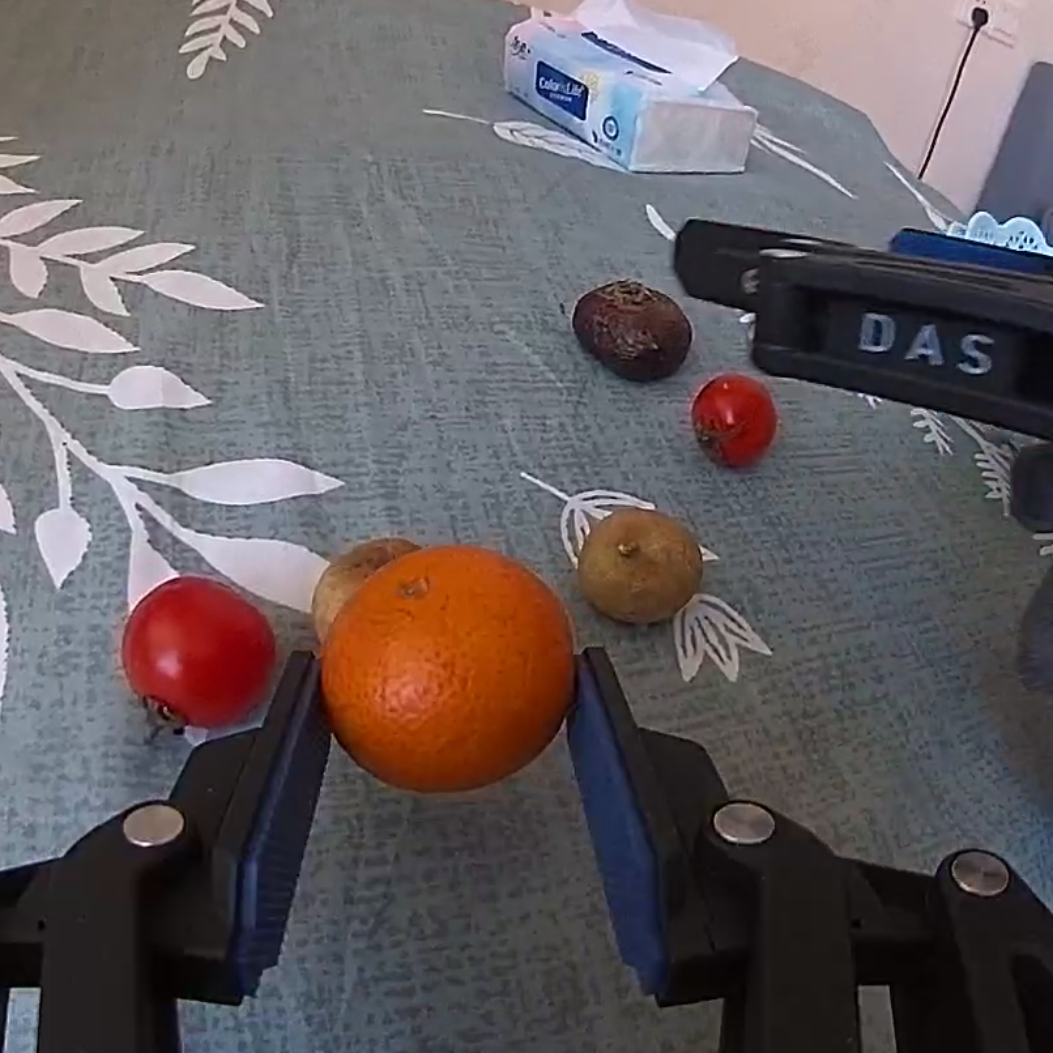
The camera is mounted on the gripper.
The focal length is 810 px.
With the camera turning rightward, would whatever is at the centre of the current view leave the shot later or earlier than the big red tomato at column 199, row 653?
later
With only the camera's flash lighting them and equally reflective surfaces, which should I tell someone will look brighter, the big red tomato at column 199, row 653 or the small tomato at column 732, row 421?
the big red tomato
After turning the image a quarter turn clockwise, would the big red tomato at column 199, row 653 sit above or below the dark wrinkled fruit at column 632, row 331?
above
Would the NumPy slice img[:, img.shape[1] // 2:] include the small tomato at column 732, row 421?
yes
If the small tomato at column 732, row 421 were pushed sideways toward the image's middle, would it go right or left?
left
